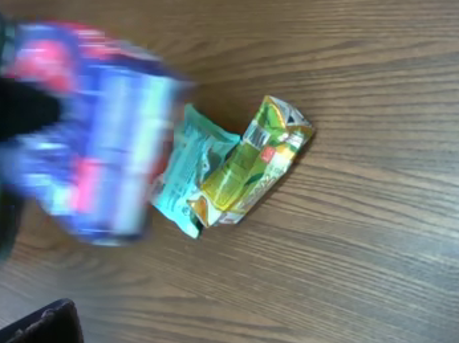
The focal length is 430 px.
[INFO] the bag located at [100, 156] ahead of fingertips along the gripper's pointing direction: 17.6 centimeters
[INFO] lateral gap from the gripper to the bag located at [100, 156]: 11.9 centimeters to the left
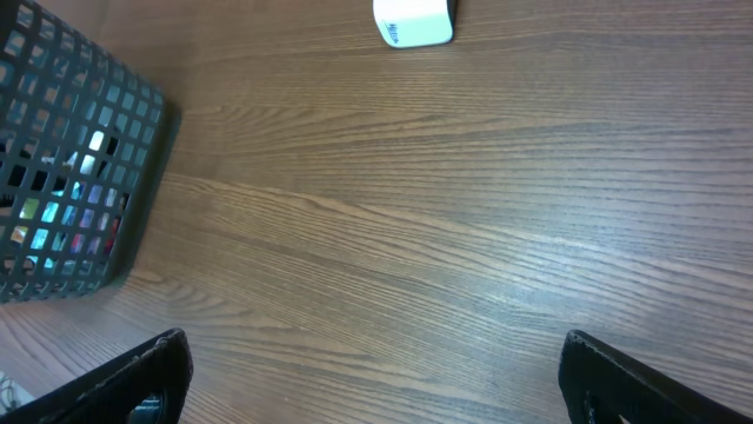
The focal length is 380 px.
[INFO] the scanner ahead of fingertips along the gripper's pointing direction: 41.9 centimeters
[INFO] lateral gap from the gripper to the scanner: 4.4 centimeters to the right
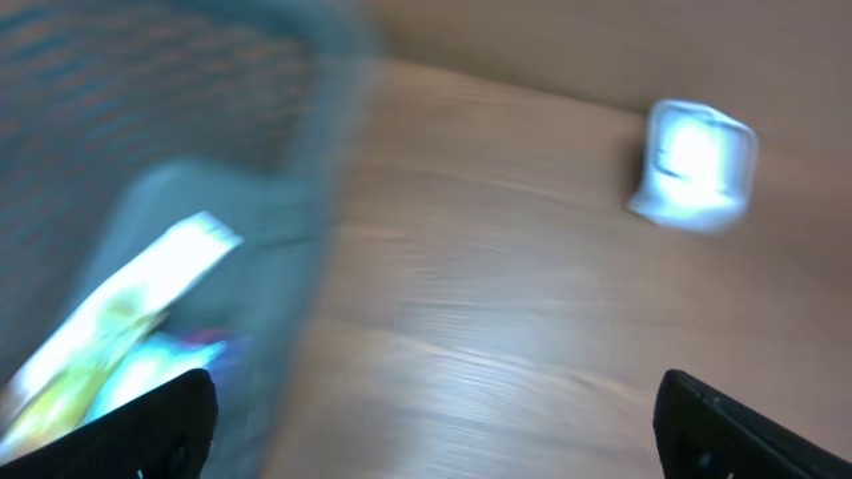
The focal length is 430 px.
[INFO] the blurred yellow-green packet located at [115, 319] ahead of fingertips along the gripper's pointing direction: 25.2 centimeters
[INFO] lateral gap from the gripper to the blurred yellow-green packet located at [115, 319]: 29.0 centimeters to the left
